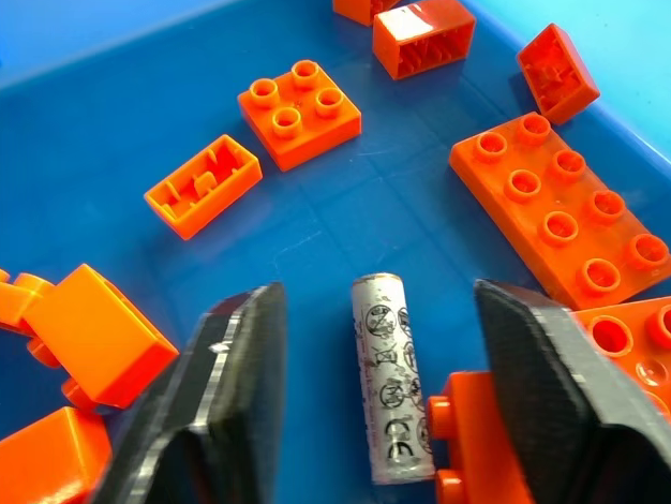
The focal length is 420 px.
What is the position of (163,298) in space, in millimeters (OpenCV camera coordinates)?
(-49, 13, 120)

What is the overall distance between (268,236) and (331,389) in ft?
0.162

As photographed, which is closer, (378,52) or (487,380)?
(487,380)

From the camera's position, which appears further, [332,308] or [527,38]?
[527,38]

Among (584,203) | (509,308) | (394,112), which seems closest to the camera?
(509,308)

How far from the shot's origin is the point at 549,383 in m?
0.067

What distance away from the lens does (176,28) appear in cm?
17.5

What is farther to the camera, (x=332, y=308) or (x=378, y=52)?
(x=378, y=52)

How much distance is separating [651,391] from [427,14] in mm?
131

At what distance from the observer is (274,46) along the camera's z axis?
168mm

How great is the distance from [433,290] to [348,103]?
0.220 ft

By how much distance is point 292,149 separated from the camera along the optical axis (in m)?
0.133

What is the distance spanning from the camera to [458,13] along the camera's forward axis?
14.6cm

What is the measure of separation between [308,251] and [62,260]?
0.075 m

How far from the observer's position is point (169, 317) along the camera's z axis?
0.117m

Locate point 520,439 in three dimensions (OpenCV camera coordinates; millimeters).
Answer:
(36, 36, 81)

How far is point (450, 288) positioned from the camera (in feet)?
0.387

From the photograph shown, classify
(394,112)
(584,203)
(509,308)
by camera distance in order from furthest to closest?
(394,112)
(584,203)
(509,308)

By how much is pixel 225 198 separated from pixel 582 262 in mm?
100

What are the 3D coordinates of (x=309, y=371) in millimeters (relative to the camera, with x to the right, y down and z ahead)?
(-7, 31, 108)

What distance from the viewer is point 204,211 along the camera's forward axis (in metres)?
0.122

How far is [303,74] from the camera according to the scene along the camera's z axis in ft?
0.477

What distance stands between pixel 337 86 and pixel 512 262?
3.14 inches
